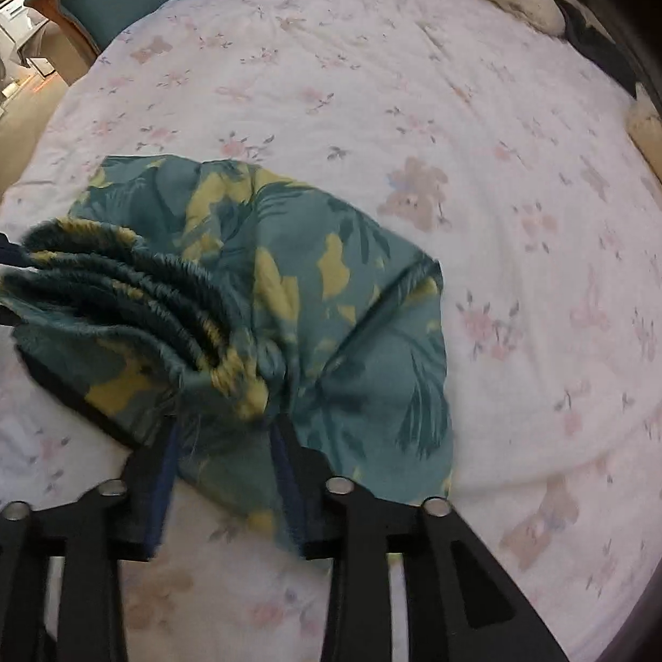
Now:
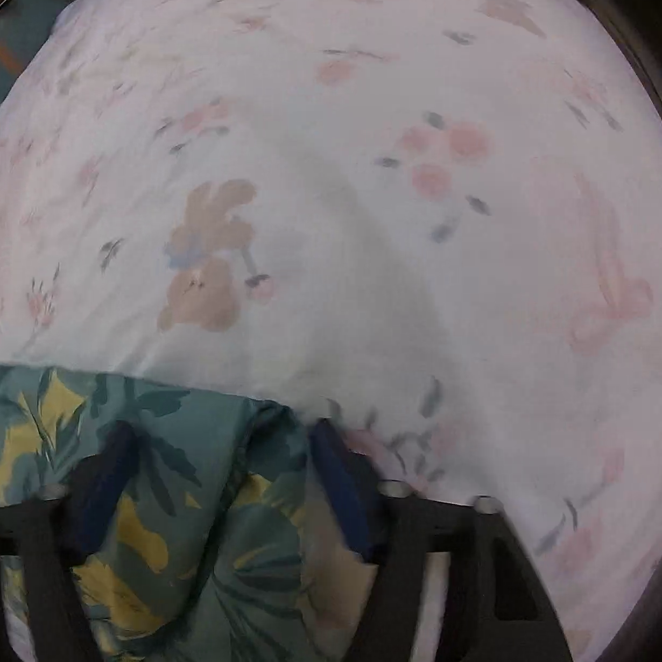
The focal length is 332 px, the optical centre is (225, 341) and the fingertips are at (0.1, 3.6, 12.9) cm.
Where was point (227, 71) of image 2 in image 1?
[441, 110]
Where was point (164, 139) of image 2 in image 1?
[391, 117]
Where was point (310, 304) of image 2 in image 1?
[468, 245]
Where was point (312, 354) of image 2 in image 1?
[465, 266]
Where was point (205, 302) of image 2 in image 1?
[417, 214]
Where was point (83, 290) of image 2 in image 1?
[303, 162]
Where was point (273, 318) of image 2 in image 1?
[449, 241]
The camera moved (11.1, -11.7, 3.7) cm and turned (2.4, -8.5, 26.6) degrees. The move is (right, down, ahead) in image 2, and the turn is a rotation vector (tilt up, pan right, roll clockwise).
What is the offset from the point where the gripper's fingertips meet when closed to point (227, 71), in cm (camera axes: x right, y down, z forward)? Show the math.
Match in image 1: (441, 110)
Lens distortion: too large to triangulate
Depth ~ 15.1 cm
Right of the camera ~ 0.1 cm
Down from the camera ~ -16.3 cm
Offset = (right, down, depth) - fingertips = (0.1, -16.3, 15.1) - (0.1, 3.6, 12.9) = (0.0, -19.9, 2.2) cm
Between the fingers? no
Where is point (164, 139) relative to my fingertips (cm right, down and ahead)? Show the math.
Match in image 1: (391, 117)
Lens distortion: too large to triangulate
Depth ~ 16.8 cm
Right of the camera ~ -3.6 cm
Down from the camera ~ -12.0 cm
Offset = (right, down, depth) - fingertips = (-3.6, -12.0, 16.8) - (0.1, 3.6, 12.9) = (-3.7, -15.6, 3.9) cm
Between the fingers? no
